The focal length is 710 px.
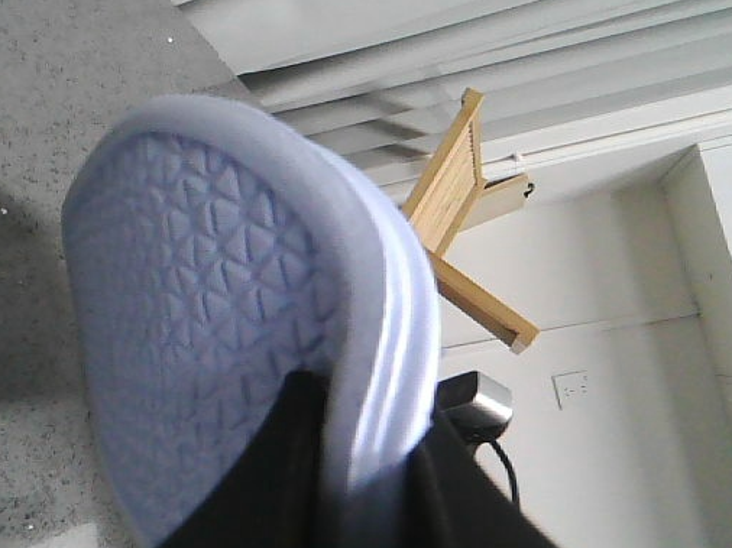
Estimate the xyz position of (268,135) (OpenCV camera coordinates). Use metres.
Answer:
(-0.018, -0.026, 0.132)

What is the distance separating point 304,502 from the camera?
83 millimetres

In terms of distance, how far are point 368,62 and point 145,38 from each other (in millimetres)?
375

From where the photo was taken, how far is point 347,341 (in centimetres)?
9.9

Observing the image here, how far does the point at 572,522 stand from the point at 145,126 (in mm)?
1874

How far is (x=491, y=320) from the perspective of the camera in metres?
0.89

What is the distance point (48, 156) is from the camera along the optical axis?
0.39 m

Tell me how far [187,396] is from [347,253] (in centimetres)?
6.9

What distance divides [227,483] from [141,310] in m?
0.09

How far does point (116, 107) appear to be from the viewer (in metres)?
0.48

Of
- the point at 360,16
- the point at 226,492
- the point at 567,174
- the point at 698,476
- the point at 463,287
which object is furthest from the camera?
the point at 698,476

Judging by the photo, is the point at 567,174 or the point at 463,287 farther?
the point at 567,174

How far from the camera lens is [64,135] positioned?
41.2cm

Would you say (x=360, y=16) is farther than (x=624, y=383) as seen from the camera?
No

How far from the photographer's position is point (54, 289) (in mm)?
377

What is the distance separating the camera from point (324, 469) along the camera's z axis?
0.303 ft

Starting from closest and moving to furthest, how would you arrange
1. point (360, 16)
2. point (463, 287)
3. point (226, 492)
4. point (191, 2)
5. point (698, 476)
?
point (226, 492) → point (191, 2) → point (360, 16) → point (463, 287) → point (698, 476)

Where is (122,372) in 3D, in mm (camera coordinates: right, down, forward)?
(-60, 24, 177)

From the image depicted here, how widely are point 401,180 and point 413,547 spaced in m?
1.27

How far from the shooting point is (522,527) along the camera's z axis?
0.254ft

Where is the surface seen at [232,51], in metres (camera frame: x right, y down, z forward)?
(-0.143, -0.238, 0.750)

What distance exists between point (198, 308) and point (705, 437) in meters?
1.88

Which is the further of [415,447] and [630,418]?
[630,418]
